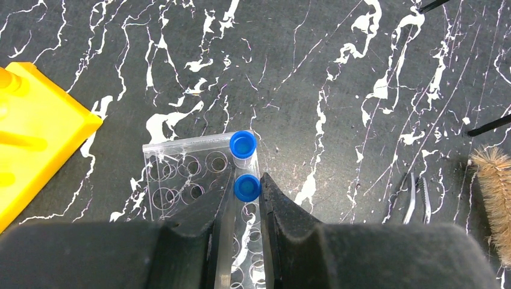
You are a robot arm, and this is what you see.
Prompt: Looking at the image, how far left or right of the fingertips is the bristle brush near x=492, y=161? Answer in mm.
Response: 191 millimeters to the right

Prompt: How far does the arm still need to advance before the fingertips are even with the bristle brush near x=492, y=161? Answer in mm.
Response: around 38 millimeters

